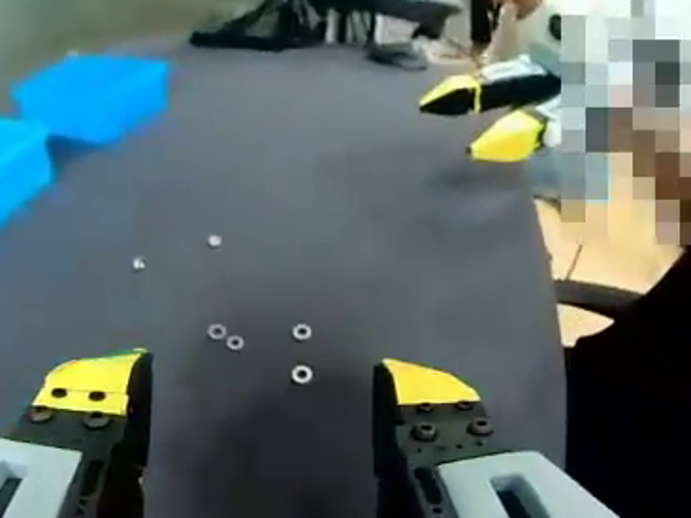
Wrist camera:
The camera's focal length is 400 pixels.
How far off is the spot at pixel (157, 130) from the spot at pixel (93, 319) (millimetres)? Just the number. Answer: 239
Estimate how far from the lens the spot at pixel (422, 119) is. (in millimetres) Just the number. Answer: 440
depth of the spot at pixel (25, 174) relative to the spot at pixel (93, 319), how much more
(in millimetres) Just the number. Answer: 48
